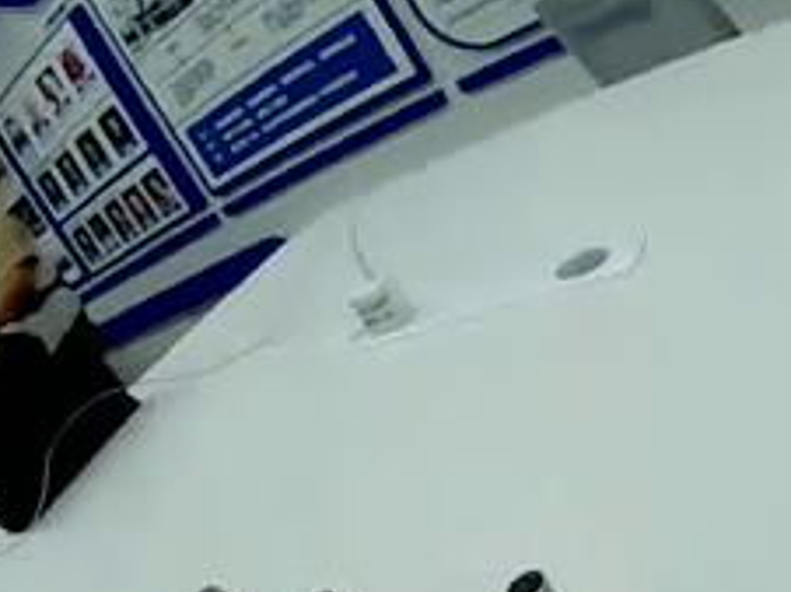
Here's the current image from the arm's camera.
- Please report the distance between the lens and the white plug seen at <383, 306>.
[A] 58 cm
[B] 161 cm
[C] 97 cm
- [A] 58 cm
